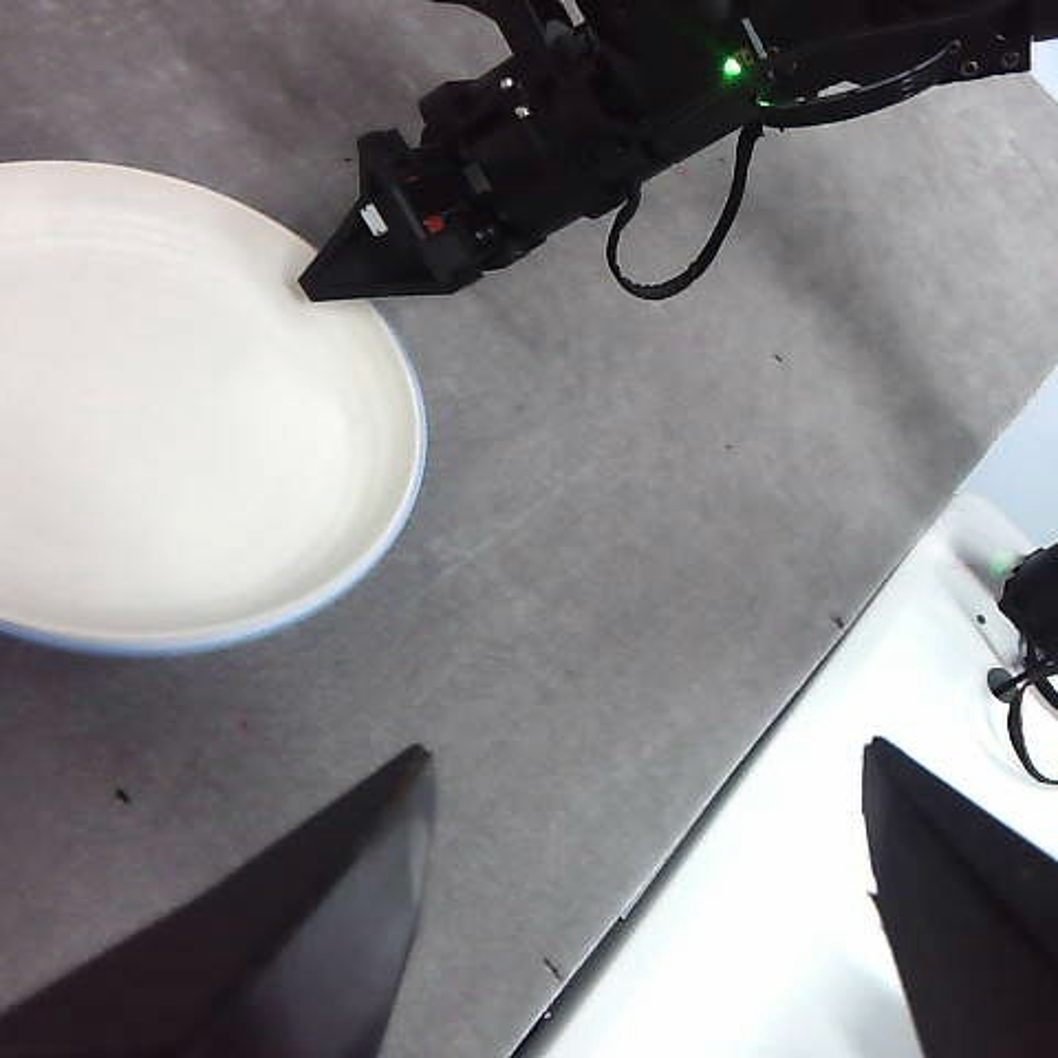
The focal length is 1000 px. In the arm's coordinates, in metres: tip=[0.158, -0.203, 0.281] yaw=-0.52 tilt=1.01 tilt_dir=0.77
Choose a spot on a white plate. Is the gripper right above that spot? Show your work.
White plate: at (126, 419)
Going straight down, the gripper lands at: (332, 1040)
Offset right in the picture ≈ -0.109 m
Offset up in the picture ≈ 0.185 m
Picture right, in the arm's axes = (cos(yaw), sin(yaw)) = (cos(-0.52), sin(-0.52)) = (0.868, -0.497)
Picture up, in the arm's axes = (-sin(yaw), cos(yaw)) = (0.497, 0.868)
Move = offset right × picture right + offset up × picture up = -0.109 × (0.868, -0.497) + 0.185 × (0.497, 0.868) = (-0.003, 0.215) m
Goal = tip + move = (0.158, -0.203) + (-0.003, 0.215) = (0.155, 0.012) m
Distance to move = √((-0.003)² + 0.215²) = 0.215 m
Lined up (within 0.02 m)? 0.215 ≥ 0.02, so no
